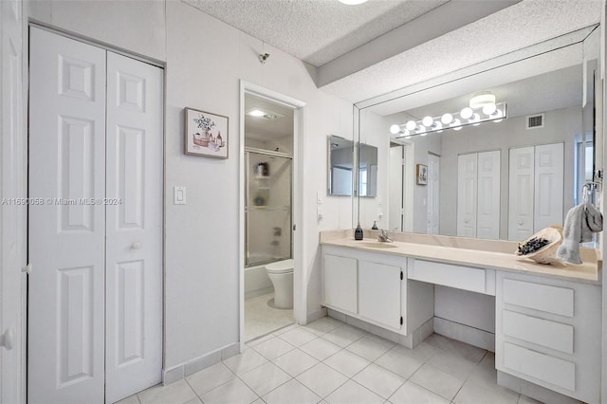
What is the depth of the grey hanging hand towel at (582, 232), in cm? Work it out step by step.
Edges: (588, 202), (574, 264)
Real span ≈ 34.7 cm
Span in pixels = √((588 - 574)² + (264 - 202)²) = 64 px
Focal length ≈ 270 px
Depth = focal length · real span / span in pixels = 270 · 34.7 / 64 = 146.4 cm
